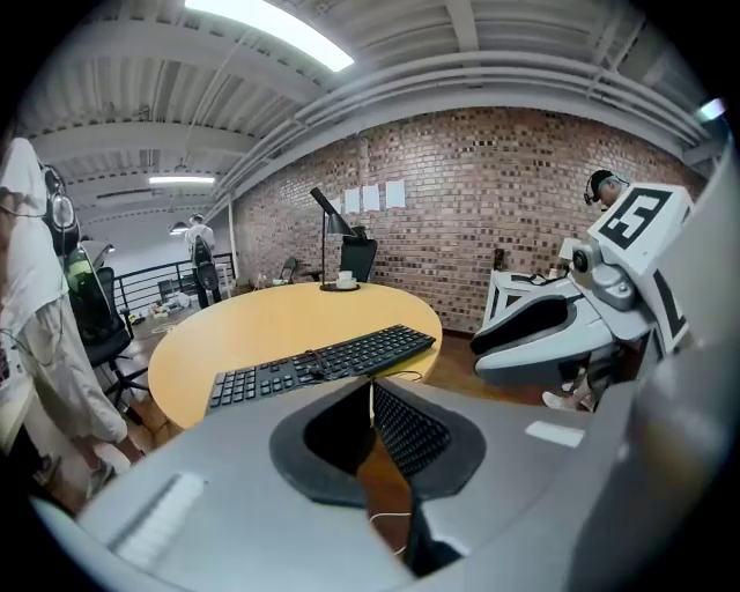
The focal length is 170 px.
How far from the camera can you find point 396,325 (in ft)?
1.503

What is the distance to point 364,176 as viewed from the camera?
5.853 ft

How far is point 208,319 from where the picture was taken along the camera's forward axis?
52.9 cm

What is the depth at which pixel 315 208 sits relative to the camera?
2.253 m

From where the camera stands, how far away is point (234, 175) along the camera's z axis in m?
2.590

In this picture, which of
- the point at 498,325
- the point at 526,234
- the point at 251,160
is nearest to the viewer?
the point at 498,325

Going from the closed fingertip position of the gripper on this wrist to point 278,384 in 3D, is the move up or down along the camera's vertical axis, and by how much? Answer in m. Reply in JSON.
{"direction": "down", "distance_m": 0.091}

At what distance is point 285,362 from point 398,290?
0.650 metres

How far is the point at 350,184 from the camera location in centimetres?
189.8

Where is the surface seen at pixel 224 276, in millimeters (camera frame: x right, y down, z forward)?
(-2893, -344, 2910)

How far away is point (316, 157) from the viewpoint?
2037mm

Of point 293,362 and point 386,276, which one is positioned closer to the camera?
point 293,362

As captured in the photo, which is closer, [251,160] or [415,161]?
[415,161]

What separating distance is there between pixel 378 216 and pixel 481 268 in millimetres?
1195

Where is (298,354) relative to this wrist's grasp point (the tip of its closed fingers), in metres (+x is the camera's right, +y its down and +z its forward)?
(-0.153, 0.071, 0.224)

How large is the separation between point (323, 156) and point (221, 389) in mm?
2718

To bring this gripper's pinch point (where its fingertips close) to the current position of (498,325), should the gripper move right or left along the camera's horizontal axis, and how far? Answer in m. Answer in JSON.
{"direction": "right", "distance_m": 0.119}

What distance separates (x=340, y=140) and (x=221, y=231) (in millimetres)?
4495

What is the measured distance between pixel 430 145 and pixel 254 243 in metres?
3.624

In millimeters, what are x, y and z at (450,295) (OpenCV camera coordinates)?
(823, 14, 1681)

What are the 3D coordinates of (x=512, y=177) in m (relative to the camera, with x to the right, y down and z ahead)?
(1.263, -1.030, 1.106)

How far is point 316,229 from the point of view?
232.9 cm

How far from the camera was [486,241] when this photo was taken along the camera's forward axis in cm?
138.8

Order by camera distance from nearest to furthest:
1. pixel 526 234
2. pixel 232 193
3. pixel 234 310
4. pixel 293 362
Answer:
pixel 293 362, pixel 234 310, pixel 526 234, pixel 232 193

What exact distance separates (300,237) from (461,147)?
7.828 ft

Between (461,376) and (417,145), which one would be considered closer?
(461,376)

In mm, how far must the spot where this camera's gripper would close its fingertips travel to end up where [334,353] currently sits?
249
